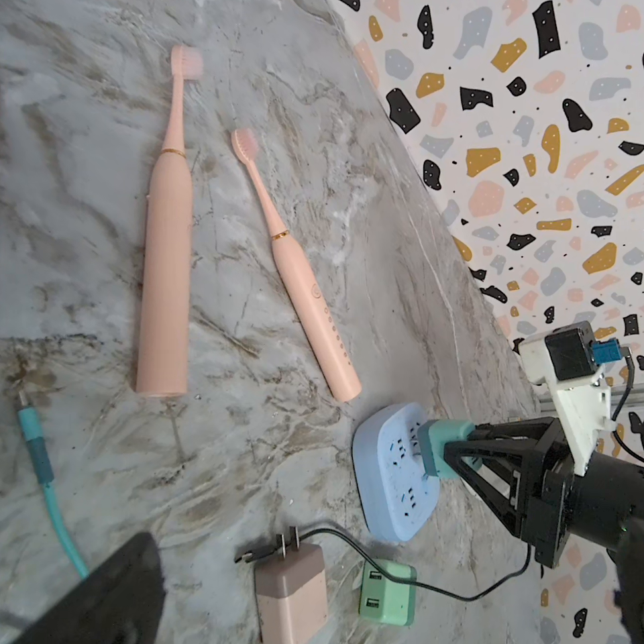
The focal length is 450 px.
Q: Fingertips to the mint-green two-port charger at (388, 592): how far (cm)? Reply in plain English.
A: Right now, the mint-green two-port charger at (388, 592) is 31cm from the gripper tips.
